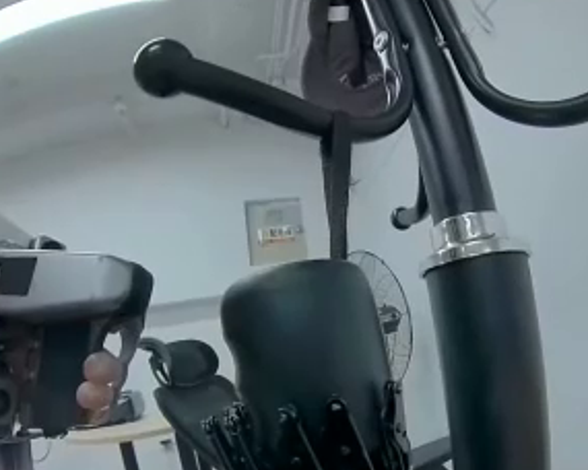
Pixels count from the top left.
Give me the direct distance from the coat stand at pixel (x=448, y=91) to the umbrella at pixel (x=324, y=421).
~6.5 inches
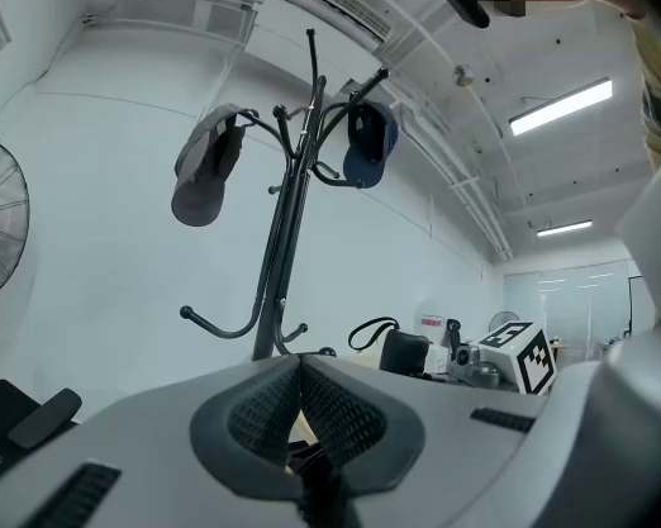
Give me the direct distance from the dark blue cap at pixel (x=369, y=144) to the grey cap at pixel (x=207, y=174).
~17.4 inches
